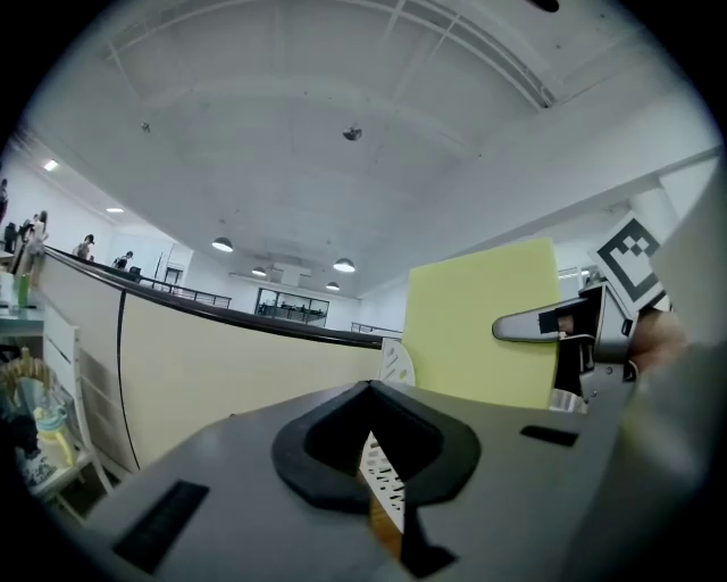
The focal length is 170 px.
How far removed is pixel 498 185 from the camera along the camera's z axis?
1.406 m

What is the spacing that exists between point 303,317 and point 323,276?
1.568 metres

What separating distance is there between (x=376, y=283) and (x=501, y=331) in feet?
14.592

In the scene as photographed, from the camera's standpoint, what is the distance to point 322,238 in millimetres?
4335

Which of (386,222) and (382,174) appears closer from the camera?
(382,174)

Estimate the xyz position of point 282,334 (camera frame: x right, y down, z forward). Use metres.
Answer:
(-0.217, 0.109, 0.413)

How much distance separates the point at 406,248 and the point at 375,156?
1730 mm

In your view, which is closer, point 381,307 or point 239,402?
point 239,402

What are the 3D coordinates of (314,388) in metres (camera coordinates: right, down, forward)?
(-0.139, 0.255, 0.413)

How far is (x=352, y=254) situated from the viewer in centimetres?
495.0

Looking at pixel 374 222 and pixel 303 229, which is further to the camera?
pixel 303 229

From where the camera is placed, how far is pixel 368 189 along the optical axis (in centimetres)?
274.3

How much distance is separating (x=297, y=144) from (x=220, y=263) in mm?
5408

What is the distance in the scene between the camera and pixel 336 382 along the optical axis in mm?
433

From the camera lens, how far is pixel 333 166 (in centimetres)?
235.6

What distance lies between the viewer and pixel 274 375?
387 millimetres

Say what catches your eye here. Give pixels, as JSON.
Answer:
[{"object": "folder", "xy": [483, 331]}]

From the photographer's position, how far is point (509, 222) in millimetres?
1288
